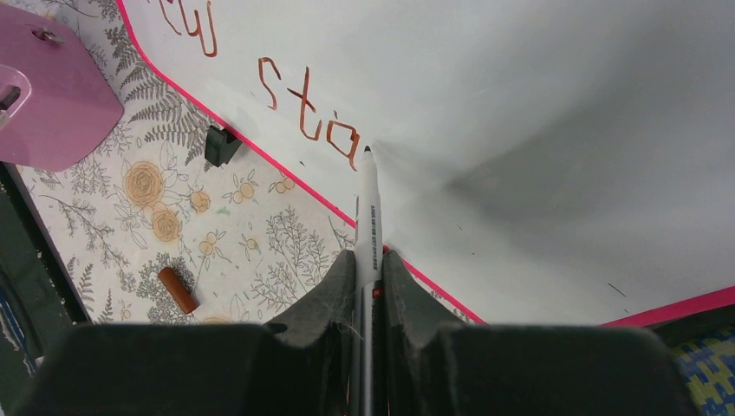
1. Please give distance of pixel (183, 61) from pixel (386, 92). [meters]
Around 0.164 m.
2. What distance is pixel (436, 233) from the camera at? [meters]
Depth: 0.209 m.
3. From where this photo was taken, how far away is pixel (183, 61)? [meters]
Its depth is about 0.247 m.
4. Can you tell if pixel (616, 263) is more than 0.3 m away from the camera? Write 1 for yes and 0 for no.
0
5. Quick one: depth of pixel (621, 167)? [meters]
Somewhere near 0.123 m.
6. Is the gap between the camera and pixel (386, 92) smaller than 0.3 m? Write 1 for yes and 0 for no.
1
